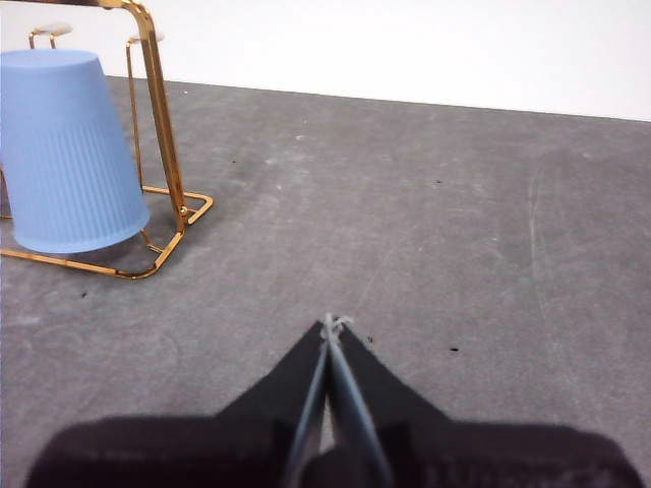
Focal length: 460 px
Are the camera and the point at column 394, row 126 separated by more than 26cm?

yes

Are the camera and the point at column 301, row 444 separated by more than 15cm?

no

Are the camera and the point at column 479, row 243 separated by more than 100cm?

no

Are the camera and the point at column 437, row 331 separated by more than 60cm?

no

Are the camera and the point at column 461, row 46 separated by more than 200cm?

no

Are the camera and the point at column 436, row 244 separated by more than 29cm?

yes

Could you estimate how far the point at column 265, row 154 is from the camera (centimeters)? Roughly is fine. Tell me briefly.

Around 53cm.

Between the point at column 461, row 46 and the point at column 479, row 243, what's the distance (centimeters)? Roughly is fine. Tell me briefly.

I'd say 41cm.

